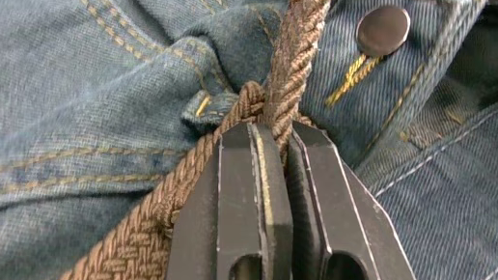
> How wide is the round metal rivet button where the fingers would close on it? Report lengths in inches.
about 0.5 in
